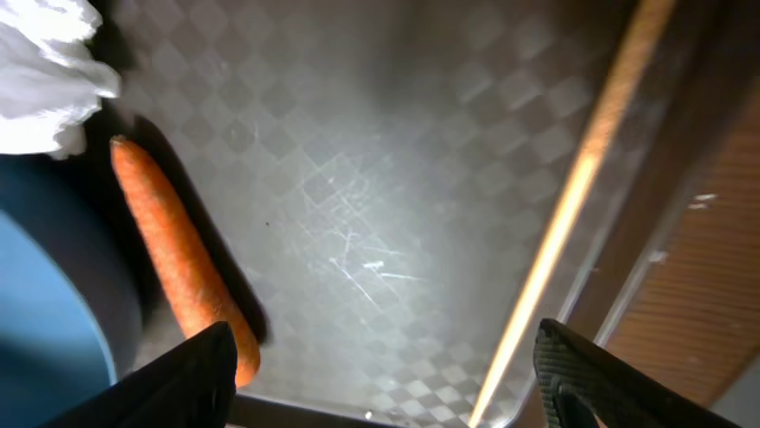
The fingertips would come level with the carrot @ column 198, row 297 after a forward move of 0.073 m.
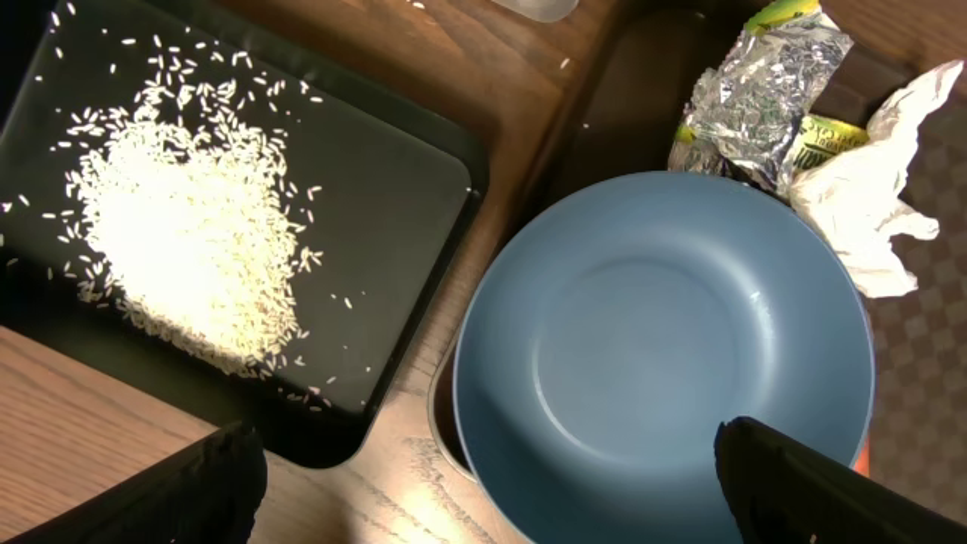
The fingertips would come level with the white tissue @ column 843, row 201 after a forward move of 0.165 m.
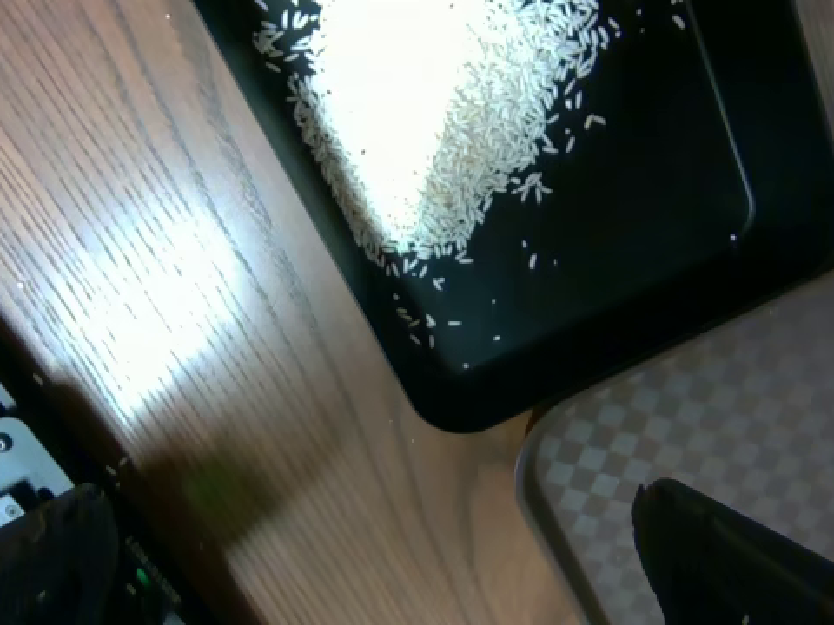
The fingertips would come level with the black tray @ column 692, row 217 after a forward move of 0.175 m.
